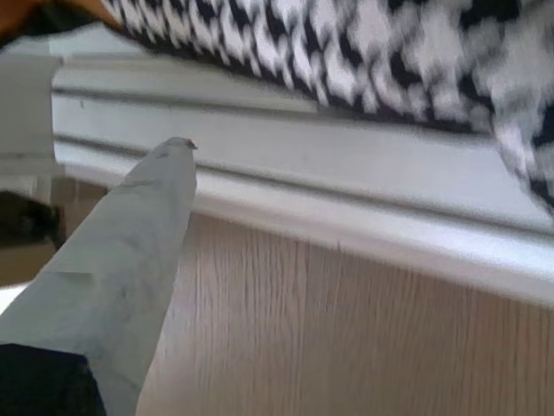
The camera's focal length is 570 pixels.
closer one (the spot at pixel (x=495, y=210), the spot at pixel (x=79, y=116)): spot at pixel (x=495, y=210)
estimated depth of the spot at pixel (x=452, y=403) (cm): 36.5
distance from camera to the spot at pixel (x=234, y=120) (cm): 36.4
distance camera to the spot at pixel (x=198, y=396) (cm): 55.4
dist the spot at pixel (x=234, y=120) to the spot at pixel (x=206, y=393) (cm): 29.3
